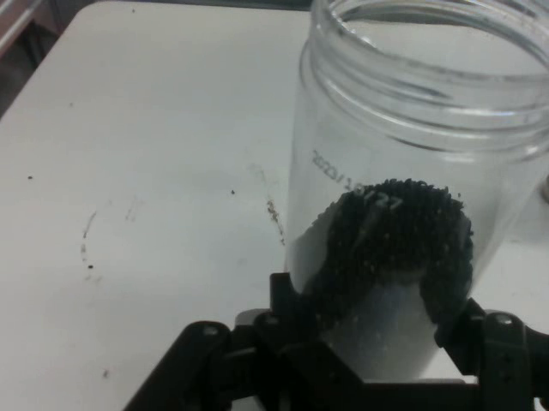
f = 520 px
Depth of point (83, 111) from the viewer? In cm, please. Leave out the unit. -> 40.8
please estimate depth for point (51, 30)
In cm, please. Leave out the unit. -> 76.0
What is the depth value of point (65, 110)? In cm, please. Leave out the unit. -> 40.8
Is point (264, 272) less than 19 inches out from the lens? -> yes
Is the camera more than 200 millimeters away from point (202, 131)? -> yes
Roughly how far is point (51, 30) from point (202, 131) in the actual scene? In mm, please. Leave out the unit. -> 497
